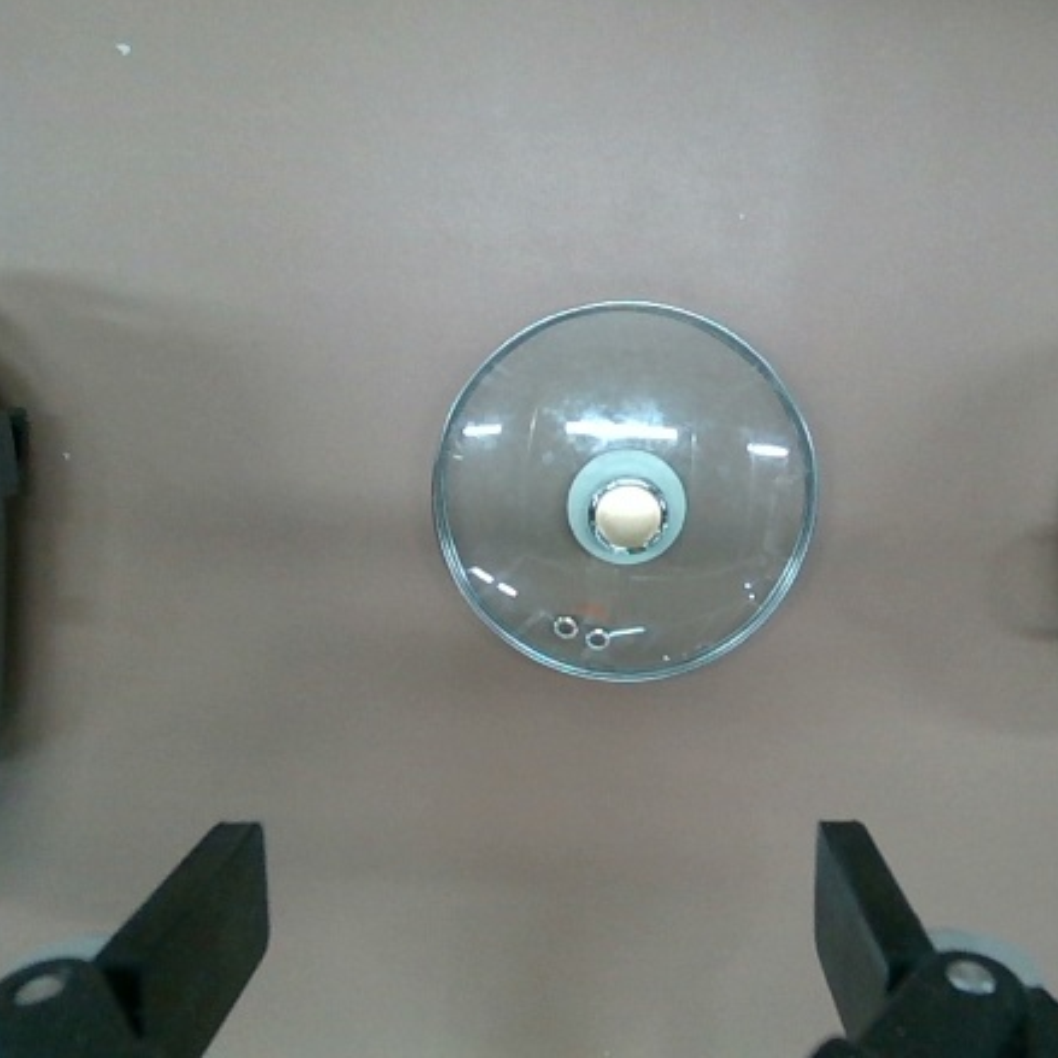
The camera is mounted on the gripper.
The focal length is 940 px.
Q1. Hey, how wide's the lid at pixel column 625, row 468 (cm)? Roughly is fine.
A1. The lid at pixel column 625, row 468: about 24 cm.

